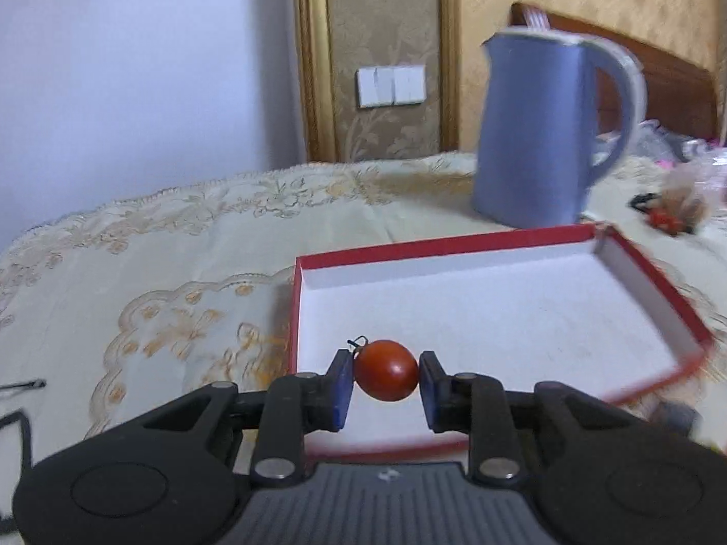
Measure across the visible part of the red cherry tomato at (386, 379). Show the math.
Physical size ≈ 2.3 cm
Edges: (386, 340), (386, 401)
Apparent size = 401 − 340 = 61 px
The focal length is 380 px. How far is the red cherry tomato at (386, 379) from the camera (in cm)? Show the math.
Distance from the camera = focal length × physical size / apparent size = 380 × 2.3 / 61 = 14.3 cm
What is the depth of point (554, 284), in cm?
33.3
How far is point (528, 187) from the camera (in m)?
0.405
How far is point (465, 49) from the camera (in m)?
0.909
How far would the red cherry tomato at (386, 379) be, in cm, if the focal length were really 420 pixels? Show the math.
Distance from the camera = focal length × physical size / apparent size = 420 × 2.3 / 61 = 15.8 cm
